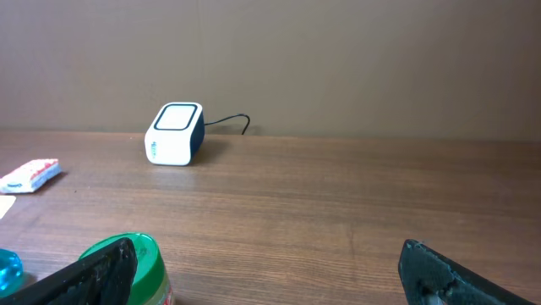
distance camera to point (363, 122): 24.4 inches
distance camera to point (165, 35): 22.9 inches
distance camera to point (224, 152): 22.2 inches
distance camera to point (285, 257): 12.6 inches
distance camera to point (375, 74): 22.4 inches
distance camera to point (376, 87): 22.9 inches
